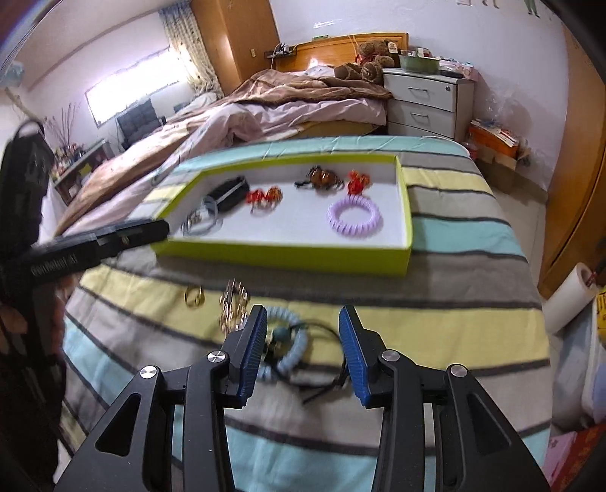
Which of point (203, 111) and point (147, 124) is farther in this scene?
point (147, 124)

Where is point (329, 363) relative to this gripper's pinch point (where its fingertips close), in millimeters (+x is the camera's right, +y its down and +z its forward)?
(17, 34, 10)

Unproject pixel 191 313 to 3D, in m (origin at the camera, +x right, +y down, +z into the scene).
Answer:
(-0.097, 0.053, 0.186)

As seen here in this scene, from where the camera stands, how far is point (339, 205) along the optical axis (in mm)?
232

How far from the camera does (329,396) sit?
0.123 metres

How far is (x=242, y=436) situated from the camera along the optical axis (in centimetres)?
11.0

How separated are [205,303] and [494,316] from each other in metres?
0.239

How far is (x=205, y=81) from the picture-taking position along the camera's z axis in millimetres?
2003

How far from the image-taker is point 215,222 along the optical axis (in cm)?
26.2

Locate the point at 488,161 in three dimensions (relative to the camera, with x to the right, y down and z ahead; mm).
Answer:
(998, -497, 870)

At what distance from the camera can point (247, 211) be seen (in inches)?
10.41

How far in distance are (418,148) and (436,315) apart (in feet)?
0.907

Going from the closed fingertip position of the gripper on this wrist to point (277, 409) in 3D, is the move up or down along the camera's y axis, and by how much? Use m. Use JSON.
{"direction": "down", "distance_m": 0.061}

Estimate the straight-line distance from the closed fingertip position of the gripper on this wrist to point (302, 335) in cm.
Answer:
2.7

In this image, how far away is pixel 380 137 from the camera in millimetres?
344

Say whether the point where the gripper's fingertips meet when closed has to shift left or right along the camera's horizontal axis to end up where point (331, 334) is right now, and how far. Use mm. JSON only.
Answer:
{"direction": "right", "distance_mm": 20}

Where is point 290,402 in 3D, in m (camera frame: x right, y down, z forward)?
(-0.007, 0.093, 0.124)

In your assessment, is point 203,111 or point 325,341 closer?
point 325,341

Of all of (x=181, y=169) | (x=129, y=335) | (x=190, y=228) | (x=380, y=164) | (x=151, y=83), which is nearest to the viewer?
(x=129, y=335)

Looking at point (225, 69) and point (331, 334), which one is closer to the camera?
point (331, 334)

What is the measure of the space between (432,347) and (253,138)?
870mm

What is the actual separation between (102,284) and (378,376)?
0.352m

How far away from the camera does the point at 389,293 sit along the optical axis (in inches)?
6.40

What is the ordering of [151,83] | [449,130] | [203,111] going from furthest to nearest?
[151,83] > [203,111] > [449,130]

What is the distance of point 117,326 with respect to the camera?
7.33 inches

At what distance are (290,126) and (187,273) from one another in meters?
0.815

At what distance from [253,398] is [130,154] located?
1.758 m
